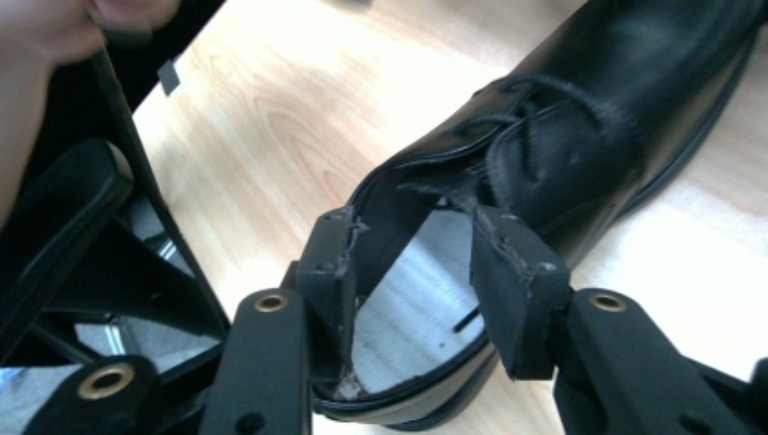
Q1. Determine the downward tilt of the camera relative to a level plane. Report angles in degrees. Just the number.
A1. 60

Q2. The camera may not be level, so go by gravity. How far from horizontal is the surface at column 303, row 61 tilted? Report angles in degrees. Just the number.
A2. 0

